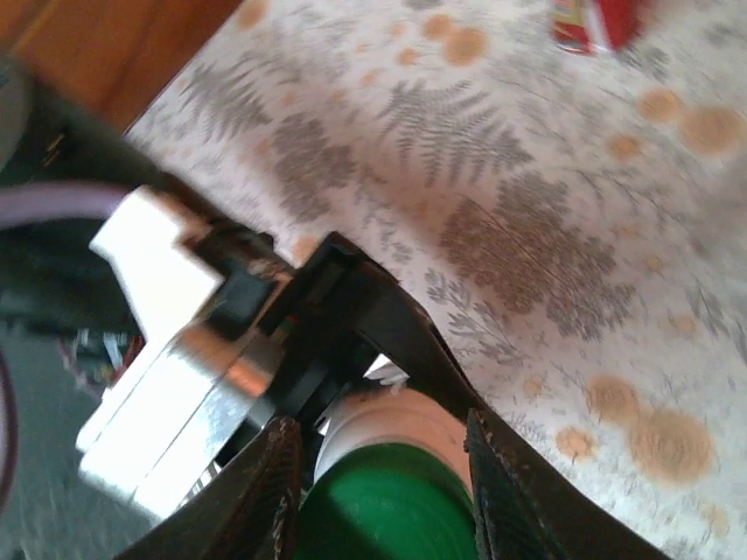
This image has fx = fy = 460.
Operator: Is the white bottle @ (403, 413) beyond a 0.04 m straight-line reach from the fingertips of the gripper? (yes/no)
Robot: No.
Operator: With respect to the white bottle @ (403, 413), what is the relative position of the green cap @ (385, 518) along the camera's left/right, up/down and forward/back axes? Measure in m.
Robot: Left: 0.006 m, then down: 0.009 m, then back: 0.037 m.
